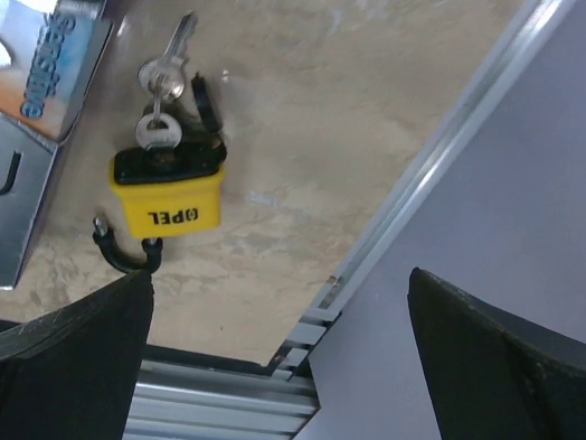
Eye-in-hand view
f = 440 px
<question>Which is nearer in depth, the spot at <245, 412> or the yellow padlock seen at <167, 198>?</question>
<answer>yellow padlock seen at <167, 198></answer>
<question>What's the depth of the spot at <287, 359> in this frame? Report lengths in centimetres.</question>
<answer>35.5</answer>
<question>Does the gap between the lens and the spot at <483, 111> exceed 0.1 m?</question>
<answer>Yes.</answer>
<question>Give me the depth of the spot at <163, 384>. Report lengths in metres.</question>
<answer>0.319</answer>
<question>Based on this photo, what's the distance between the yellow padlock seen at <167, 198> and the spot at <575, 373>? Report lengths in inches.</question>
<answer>6.5</answer>
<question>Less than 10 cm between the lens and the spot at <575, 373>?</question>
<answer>Yes.</answer>
